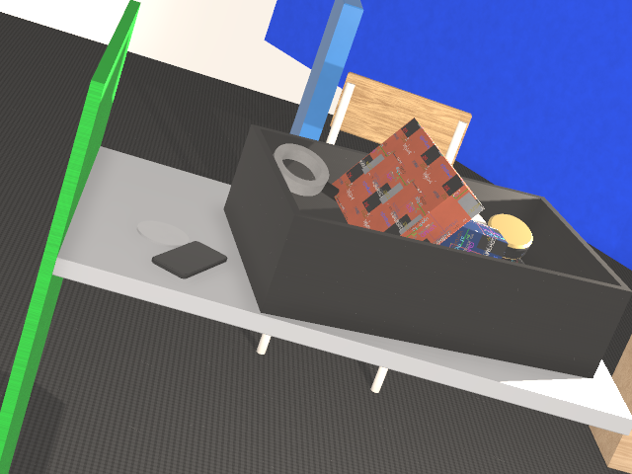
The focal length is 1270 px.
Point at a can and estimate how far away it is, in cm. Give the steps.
Location: (513, 234)
Endpoints: (501, 214), (522, 256)
Size in pixels = sqrt((522 - 501)^2 + (256 - 214)^2) = 47 px
Actual size ≈ 8.5 cm
Depth = focal length * actual size / size in pixels = 1270 * 8.5 / 47 = 229.7 cm
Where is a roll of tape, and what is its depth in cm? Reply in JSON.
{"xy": [308, 162], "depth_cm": 224.6}
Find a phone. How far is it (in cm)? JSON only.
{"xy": [189, 260], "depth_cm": 203.8}
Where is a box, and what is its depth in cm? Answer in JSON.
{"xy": [407, 190], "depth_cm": 209.3}
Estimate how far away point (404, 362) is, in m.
1.997
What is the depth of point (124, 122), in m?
5.582
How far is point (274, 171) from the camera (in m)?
2.062
